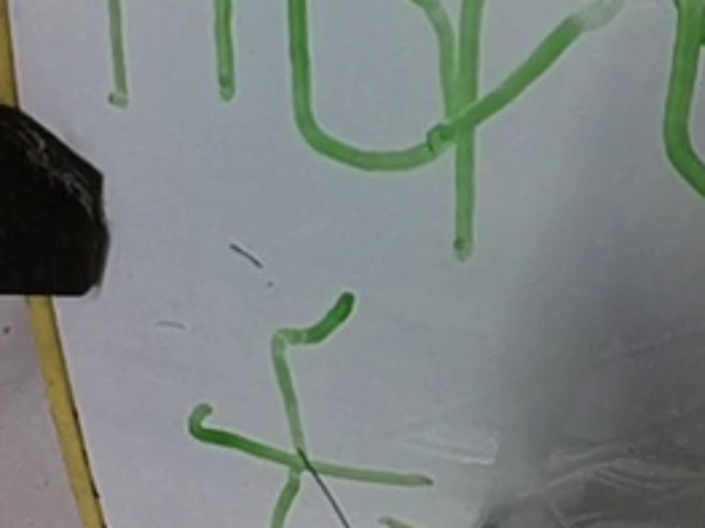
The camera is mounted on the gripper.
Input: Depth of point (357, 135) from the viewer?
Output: 12.2 centimeters.
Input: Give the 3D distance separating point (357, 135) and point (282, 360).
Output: 4.2 centimeters.
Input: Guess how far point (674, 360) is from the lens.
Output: 12.0 centimeters.
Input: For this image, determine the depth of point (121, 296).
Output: 15.4 centimeters.
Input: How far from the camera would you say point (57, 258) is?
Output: 14.3 centimeters.
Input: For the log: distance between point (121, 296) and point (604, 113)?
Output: 8.7 centimeters.
